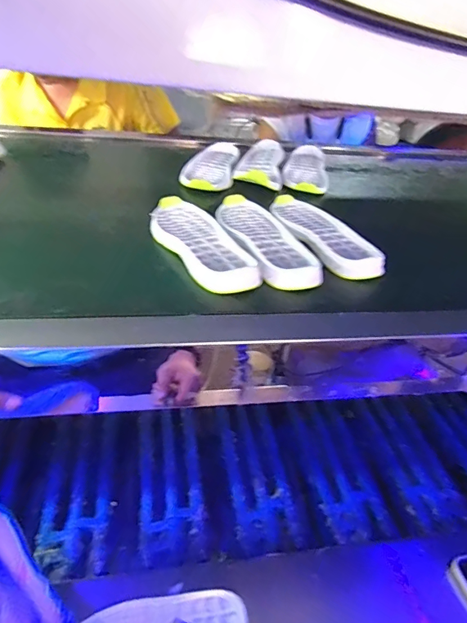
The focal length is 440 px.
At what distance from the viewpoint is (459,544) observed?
0.665 meters

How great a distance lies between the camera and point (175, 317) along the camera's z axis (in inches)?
17.17

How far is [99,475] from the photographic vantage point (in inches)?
27.99

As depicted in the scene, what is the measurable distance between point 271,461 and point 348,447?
0.155 m

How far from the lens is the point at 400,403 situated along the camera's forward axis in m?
0.896

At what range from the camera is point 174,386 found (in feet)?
2.412

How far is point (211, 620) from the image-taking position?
0.509 m

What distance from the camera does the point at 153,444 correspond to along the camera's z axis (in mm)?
768

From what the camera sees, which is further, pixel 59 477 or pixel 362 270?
pixel 59 477

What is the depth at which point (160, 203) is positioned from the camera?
63.8 cm

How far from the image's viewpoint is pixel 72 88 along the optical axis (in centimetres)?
132.8

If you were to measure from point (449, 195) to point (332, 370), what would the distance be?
1.495ft

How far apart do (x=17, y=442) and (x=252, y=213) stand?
1.816 ft

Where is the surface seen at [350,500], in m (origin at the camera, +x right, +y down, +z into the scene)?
(0.191, 0.308, 0.711)

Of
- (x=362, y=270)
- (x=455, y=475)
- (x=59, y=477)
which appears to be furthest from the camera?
(x=455, y=475)

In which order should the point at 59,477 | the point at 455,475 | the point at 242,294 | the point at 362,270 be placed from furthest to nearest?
1. the point at 455,475
2. the point at 59,477
3. the point at 362,270
4. the point at 242,294

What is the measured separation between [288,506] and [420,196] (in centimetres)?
65.0

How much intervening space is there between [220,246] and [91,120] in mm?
1092

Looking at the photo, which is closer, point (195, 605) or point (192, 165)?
point (195, 605)

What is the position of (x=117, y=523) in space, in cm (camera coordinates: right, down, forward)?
(-17.3, 31.6, 65.1)

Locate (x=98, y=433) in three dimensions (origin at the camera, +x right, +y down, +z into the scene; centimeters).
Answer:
(-24.0, 21.7, 77.3)

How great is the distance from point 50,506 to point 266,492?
33.4cm

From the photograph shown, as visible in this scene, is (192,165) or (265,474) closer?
(265,474)
